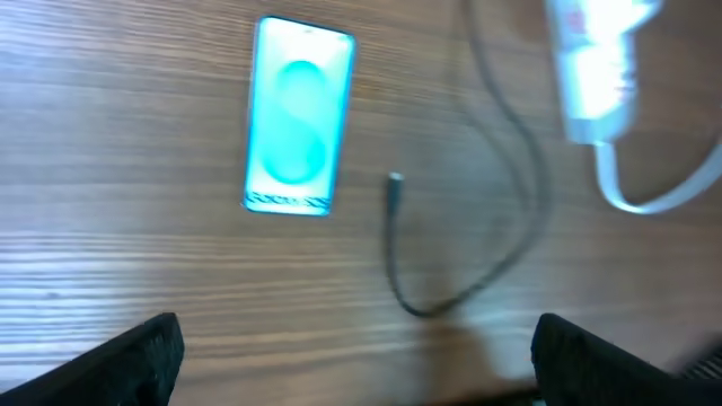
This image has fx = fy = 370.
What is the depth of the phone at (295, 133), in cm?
27.9
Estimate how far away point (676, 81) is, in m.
0.41
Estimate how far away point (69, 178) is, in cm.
25.1
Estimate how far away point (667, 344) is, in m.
0.56
